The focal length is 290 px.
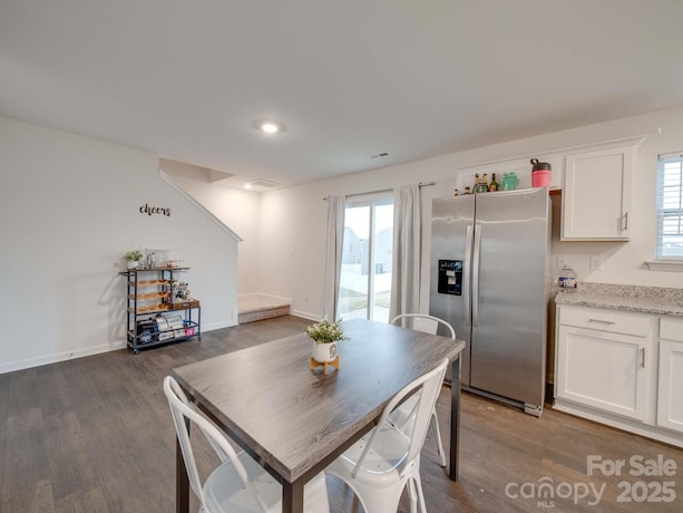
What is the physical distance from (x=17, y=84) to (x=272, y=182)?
3.29 m

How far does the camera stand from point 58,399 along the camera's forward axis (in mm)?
2530

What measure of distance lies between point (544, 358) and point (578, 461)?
2.39 ft

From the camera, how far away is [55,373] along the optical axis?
3015mm

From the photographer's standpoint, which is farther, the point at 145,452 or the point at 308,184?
the point at 308,184

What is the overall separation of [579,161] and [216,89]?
3085mm

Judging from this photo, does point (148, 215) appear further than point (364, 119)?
Yes

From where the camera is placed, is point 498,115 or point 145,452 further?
point 498,115

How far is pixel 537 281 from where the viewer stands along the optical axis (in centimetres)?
243

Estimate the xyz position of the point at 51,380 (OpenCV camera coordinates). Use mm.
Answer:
(-2776, 1190, 2853)

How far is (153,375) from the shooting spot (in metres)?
3.03

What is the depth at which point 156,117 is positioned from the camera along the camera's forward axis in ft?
9.23

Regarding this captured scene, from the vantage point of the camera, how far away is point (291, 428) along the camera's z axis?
0.94m

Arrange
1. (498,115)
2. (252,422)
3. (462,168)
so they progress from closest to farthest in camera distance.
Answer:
(252,422)
(498,115)
(462,168)

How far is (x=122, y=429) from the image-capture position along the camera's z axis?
7.08 feet

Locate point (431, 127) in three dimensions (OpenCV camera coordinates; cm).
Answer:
(89, -127, 285)

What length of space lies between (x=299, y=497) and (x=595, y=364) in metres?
2.62

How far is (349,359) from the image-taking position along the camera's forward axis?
1.53m

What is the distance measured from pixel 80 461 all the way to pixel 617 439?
12.0ft

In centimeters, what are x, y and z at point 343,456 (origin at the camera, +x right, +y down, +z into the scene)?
(1, 86, 127)

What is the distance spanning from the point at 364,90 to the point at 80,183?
342 centimetres

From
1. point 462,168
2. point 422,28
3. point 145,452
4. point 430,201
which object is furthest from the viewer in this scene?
point 430,201

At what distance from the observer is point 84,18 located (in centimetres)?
161
